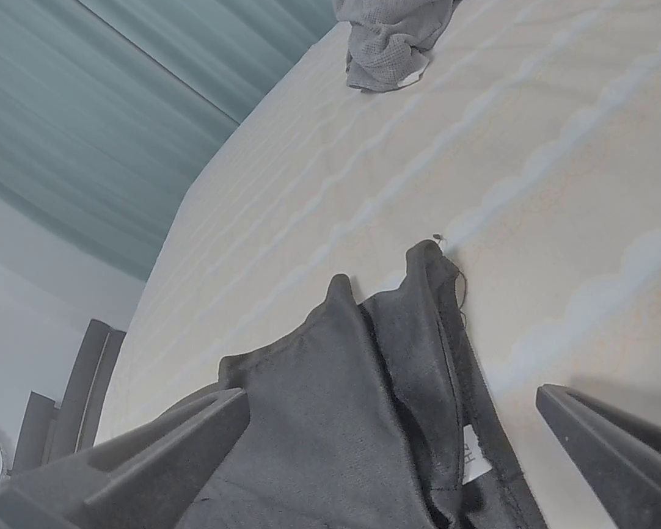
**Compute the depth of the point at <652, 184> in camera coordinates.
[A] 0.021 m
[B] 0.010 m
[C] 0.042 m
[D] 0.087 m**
[D] 0.087 m

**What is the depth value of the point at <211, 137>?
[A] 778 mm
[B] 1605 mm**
[B] 1605 mm

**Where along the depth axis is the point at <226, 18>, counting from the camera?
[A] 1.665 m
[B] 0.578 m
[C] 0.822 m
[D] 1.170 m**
[D] 1.170 m

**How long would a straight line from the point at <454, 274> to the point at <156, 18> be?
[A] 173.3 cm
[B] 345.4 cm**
[A] 173.3 cm

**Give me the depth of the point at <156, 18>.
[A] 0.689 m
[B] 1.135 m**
[B] 1.135 m

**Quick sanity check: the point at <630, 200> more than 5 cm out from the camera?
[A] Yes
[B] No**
[A] Yes

